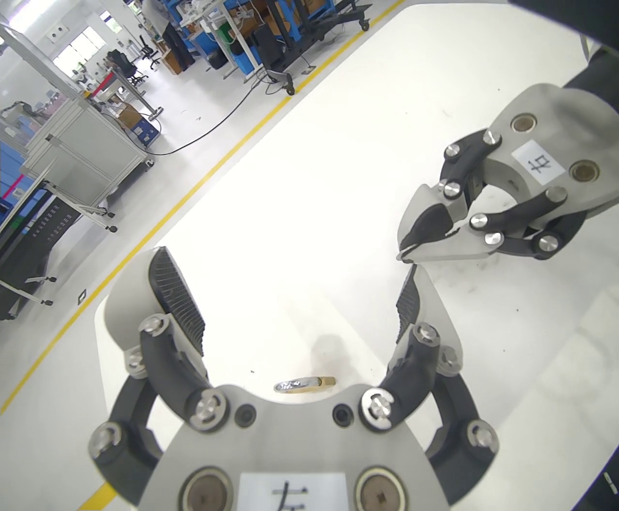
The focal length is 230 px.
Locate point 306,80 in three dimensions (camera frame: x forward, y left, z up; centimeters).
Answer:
(200.8, -5.1, 155.8)

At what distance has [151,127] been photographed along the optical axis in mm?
3121

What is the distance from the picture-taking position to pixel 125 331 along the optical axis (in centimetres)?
7.9

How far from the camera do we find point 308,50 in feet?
7.43

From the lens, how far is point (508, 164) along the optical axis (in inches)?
4.62

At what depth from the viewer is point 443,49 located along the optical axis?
38.1 cm

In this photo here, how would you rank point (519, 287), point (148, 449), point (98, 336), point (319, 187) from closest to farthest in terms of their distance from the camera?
point (148, 449) → point (519, 287) → point (319, 187) → point (98, 336)

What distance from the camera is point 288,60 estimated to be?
204.3 cm

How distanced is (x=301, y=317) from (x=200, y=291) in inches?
7.01

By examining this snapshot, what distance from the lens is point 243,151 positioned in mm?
1950

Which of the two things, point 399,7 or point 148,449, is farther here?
point 399,7

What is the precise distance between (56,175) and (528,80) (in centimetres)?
344.5

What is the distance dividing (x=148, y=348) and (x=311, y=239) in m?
0.26

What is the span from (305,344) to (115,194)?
3486 millimetres

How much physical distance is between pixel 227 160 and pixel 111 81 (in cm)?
341.1

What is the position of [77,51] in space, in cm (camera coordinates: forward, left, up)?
(409.0, 456.2, 415.5)

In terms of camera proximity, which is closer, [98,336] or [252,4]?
[98,336]

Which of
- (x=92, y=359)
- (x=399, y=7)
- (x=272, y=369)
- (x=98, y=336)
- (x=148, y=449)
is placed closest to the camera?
(x=148, y=449)

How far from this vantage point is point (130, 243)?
2.05 metres

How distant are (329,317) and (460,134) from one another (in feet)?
0.95

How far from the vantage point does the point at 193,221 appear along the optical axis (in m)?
0.45

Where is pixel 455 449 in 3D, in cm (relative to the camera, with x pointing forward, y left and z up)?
(6.1, -4.4, -5.5)

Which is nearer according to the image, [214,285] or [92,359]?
[214,285]
